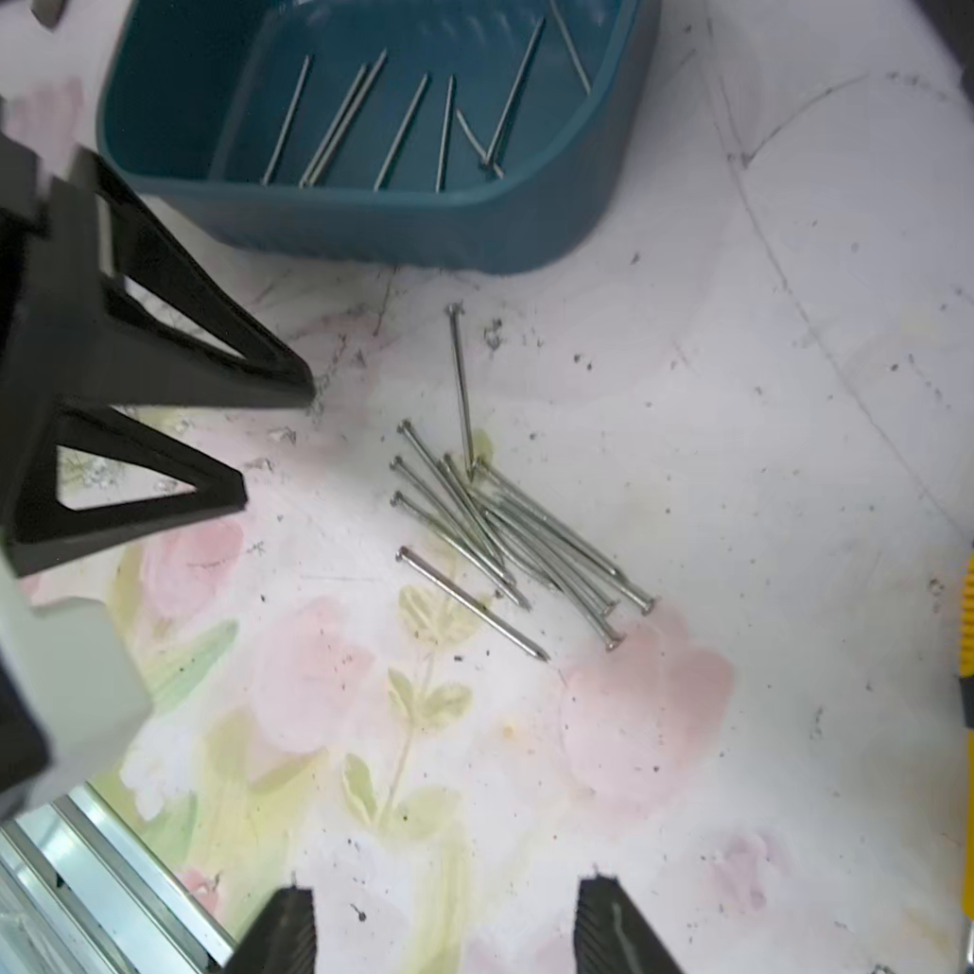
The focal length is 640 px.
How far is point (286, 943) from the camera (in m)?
0.081
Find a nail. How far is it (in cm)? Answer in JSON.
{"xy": [405, 553], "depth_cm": 26.9}
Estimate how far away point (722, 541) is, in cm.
22.6
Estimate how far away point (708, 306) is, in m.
0.241
